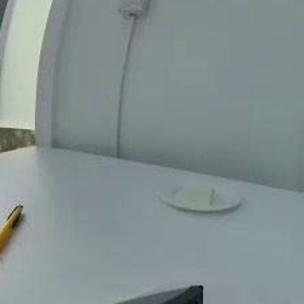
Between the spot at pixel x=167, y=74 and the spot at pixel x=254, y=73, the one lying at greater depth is the spot at pixel x=167, y=74.
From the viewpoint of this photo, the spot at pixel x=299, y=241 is 0.214m away.
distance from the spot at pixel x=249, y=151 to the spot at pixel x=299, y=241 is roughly 0.398m
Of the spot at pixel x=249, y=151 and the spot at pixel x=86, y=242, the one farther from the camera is the spot at pixel x=249, y=151.
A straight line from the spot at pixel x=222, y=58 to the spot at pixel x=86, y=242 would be 0.577m long.
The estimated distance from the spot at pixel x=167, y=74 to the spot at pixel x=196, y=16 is 0.198m.
